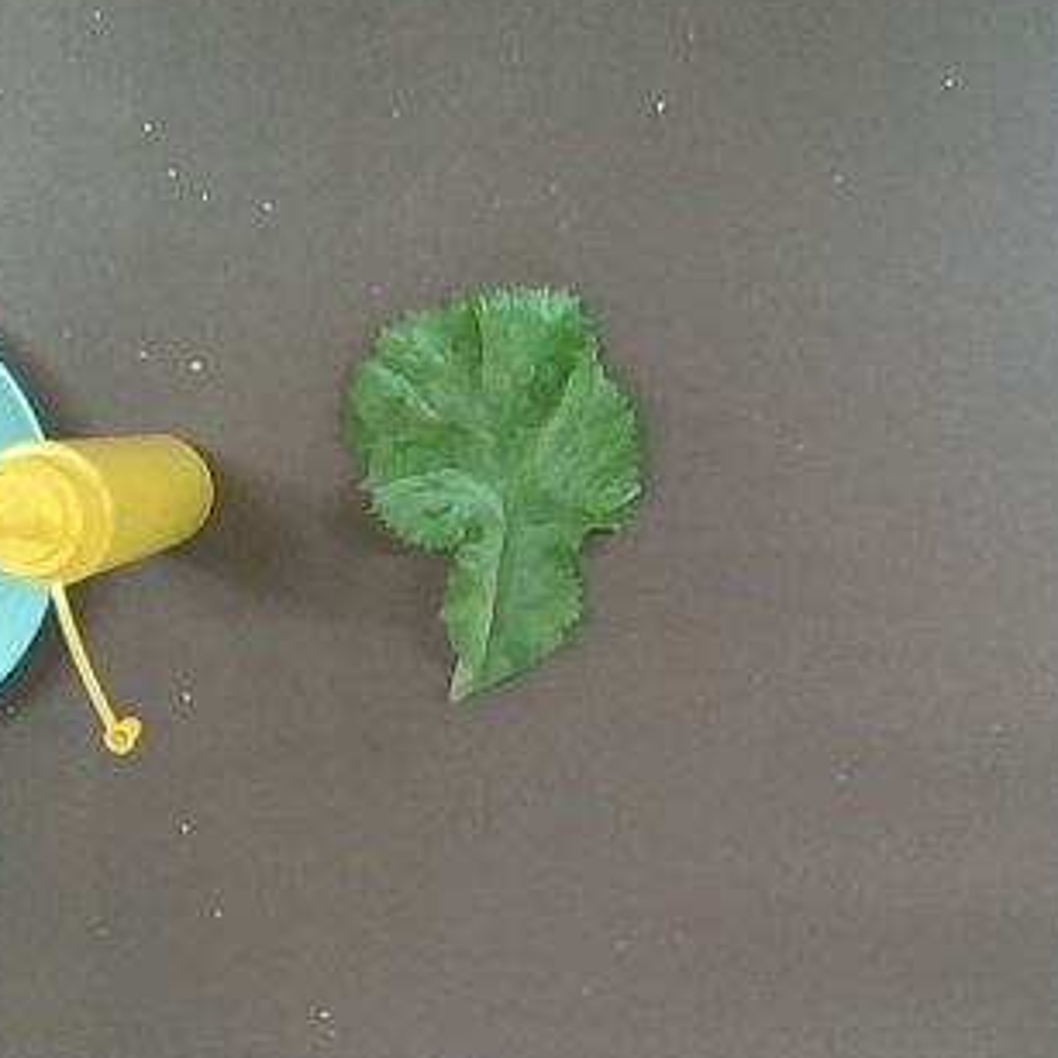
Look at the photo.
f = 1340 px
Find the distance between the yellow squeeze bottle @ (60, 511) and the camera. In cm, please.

41.8 centimeters

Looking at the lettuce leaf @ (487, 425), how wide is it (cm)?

10.8 centimeters

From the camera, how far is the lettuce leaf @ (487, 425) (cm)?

54.8 centimeters

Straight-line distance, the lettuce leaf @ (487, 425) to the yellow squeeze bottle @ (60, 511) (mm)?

192 millimeters

